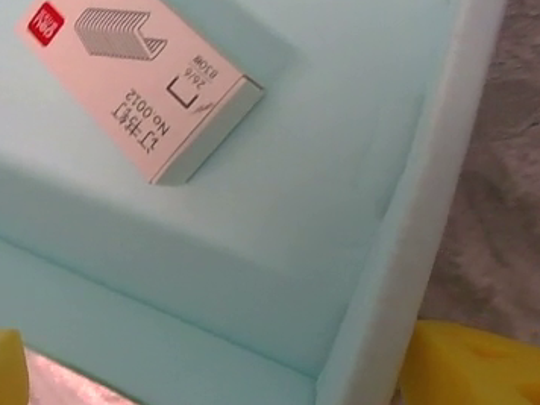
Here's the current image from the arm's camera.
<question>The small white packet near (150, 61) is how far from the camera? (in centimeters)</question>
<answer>12.8 cm.</answer>
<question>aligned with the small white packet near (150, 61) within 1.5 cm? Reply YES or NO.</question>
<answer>NO.</answer>
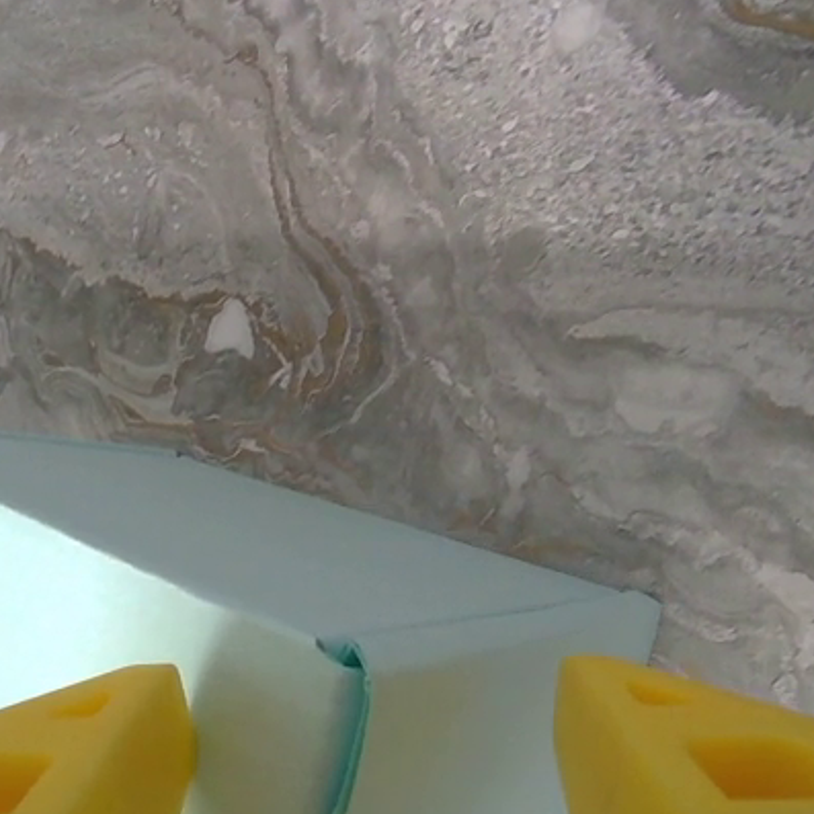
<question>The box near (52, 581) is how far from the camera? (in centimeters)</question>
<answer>11.6 cm.</answer>
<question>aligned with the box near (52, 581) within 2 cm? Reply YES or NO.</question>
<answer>NO.</answer>
